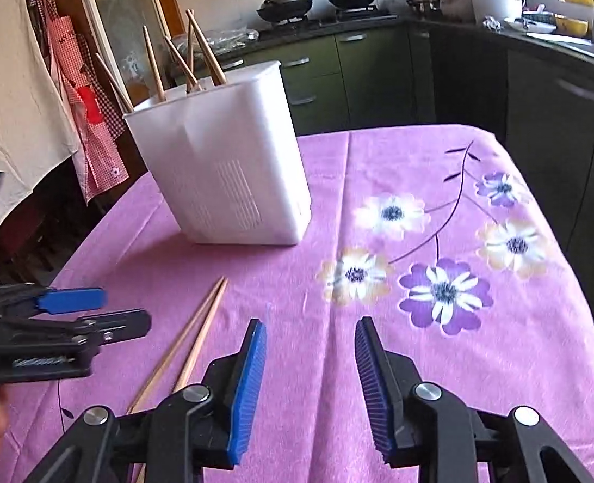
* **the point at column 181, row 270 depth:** 32.9 centimeters
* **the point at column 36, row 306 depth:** 19.2 centimeters
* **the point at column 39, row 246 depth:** 189.4 centimeters
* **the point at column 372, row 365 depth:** 9.9 centimeters
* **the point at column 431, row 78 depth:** 140.2 centimeters
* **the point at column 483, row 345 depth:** 19.0 centimeters
